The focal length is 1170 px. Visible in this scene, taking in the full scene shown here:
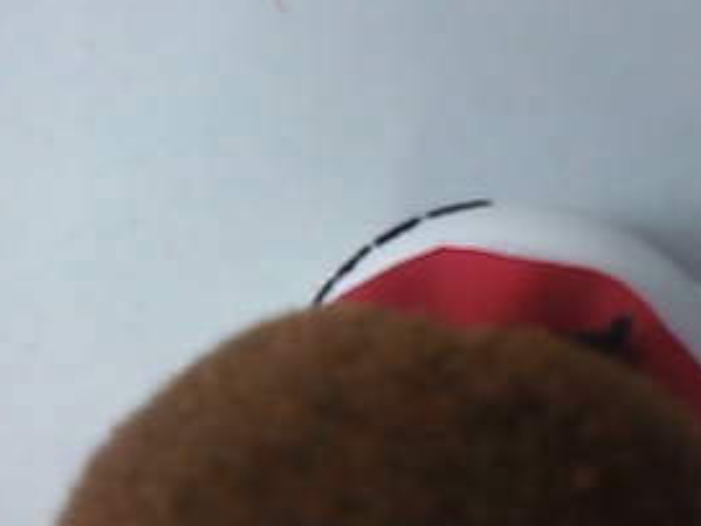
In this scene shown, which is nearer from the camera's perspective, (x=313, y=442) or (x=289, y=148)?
(x=313, y=442)

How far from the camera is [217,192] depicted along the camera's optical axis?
173mm

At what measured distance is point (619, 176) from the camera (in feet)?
0.51

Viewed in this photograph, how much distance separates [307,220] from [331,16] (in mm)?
29

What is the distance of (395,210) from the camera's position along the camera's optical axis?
166 mm

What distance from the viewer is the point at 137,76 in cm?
17.2

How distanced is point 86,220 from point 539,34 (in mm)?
73

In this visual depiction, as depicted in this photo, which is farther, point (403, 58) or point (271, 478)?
point (403, 58)

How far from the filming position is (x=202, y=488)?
0.231 feet

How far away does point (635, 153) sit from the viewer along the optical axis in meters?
0.15

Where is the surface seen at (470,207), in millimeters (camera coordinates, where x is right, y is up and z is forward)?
(17, 8, 163)

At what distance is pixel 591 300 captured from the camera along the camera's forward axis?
121 mm

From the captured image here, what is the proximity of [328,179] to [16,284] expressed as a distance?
0.171 ft

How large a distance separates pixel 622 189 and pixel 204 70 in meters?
0.06

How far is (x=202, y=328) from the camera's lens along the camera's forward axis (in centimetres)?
18.0

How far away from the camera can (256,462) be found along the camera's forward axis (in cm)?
7.0

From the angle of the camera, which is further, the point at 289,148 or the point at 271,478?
the point at 289,148

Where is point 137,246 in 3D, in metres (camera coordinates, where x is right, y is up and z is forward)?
(-0.031, 0.003, 0.179)

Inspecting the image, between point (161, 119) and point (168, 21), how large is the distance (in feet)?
0.05

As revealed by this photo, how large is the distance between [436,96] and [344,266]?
28 millimetres

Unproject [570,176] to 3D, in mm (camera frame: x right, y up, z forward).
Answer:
(30, 12, 158)
